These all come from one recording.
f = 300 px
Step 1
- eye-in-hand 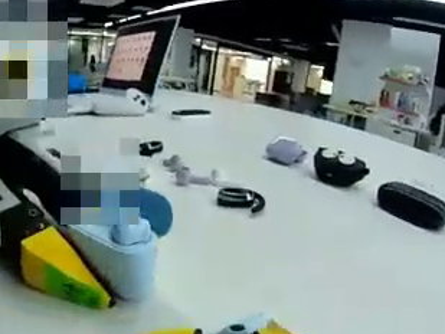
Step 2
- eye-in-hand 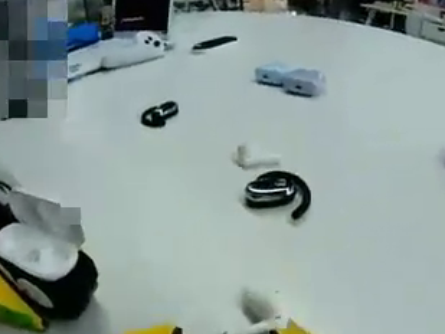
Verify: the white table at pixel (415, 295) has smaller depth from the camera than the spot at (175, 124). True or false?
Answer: true
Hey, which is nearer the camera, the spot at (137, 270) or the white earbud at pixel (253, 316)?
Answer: the white earbud at pixel (253, 316)
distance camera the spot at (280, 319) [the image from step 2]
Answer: 0.12 m
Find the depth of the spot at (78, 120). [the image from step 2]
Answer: 0.35 m
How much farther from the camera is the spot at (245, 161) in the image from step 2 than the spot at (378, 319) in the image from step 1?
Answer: 0.09 m
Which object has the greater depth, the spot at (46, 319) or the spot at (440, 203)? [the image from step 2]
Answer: the spot at (440, 203)
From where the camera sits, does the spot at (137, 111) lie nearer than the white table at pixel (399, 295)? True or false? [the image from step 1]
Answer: false
